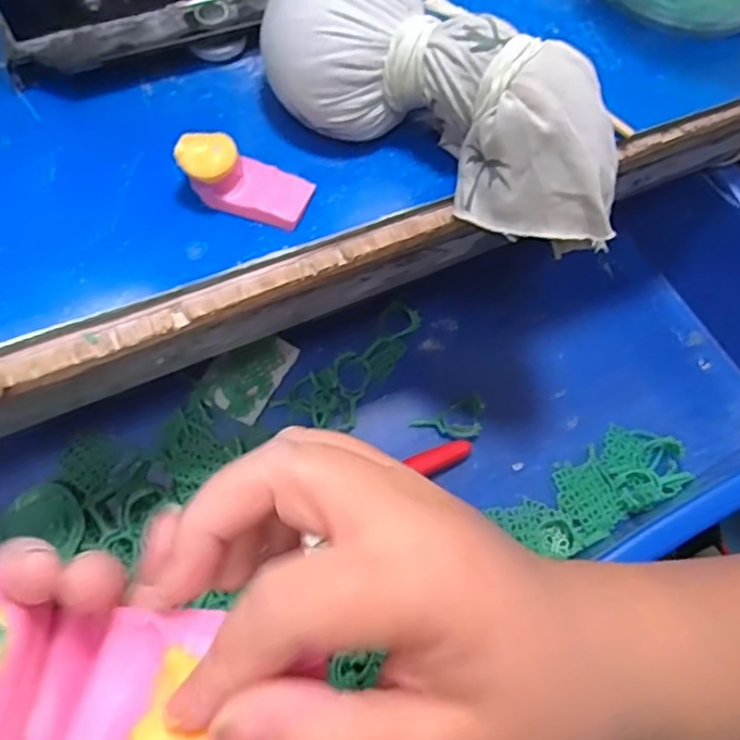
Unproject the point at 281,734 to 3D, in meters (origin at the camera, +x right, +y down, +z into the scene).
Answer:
(-0.019, 0.078, 0.138)

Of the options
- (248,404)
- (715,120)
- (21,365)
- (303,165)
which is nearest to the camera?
(21,365)

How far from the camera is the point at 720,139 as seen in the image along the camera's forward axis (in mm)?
285

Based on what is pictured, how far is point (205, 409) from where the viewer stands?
1.079 feet

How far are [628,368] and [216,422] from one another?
0.766 feet

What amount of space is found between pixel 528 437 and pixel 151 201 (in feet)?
0.76

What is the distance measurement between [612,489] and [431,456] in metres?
0.10

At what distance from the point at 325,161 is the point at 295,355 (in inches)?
5.22

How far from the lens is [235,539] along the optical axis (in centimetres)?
15.7

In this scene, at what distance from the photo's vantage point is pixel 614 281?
15.06 inches

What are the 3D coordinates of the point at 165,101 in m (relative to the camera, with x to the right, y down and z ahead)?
(-0.081, -0.106, 0.243)

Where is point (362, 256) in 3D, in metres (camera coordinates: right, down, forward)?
(-0.003, -0.041, 0.229)

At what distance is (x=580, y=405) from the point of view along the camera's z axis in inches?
14.10

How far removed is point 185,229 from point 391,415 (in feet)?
0.53

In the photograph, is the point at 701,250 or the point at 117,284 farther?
the point at 701,250

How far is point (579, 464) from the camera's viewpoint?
1.131ft

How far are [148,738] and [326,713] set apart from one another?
0.151 feet

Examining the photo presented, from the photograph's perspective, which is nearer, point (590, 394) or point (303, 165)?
point (303, 165)

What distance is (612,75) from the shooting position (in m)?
0.26

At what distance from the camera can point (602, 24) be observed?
27.4cm

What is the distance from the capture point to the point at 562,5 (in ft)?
0.91

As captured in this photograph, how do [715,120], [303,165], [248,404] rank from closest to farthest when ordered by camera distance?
[303,165] < [715,120] < [248,404]

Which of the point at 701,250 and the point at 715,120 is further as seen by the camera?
the point at 701,250
